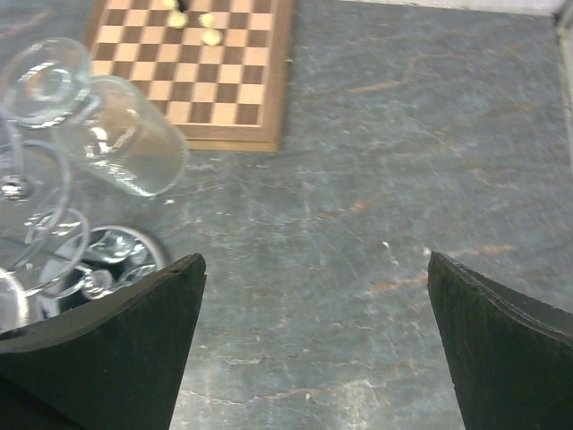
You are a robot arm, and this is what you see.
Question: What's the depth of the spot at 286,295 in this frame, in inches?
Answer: 17.2 inches

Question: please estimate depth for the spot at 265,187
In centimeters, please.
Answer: 48.4 centimeters

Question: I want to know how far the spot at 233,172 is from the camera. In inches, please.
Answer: 19.5 inches

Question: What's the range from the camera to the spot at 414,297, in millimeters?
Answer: 422 millimeters

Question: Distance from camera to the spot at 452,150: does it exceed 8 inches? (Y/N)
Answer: Y

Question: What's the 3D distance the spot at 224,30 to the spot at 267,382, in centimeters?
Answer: 45.7 centimeters

